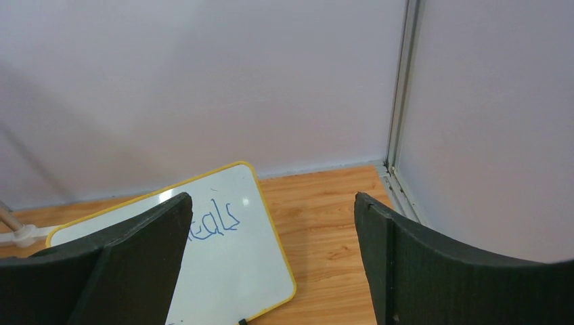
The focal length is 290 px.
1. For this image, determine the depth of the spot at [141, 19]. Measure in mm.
597
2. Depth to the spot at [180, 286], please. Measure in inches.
19.5
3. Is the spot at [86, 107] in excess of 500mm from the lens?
yep
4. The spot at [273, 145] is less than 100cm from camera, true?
yep
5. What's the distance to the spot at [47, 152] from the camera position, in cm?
77.5
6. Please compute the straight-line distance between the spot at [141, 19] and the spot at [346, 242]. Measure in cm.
64.7
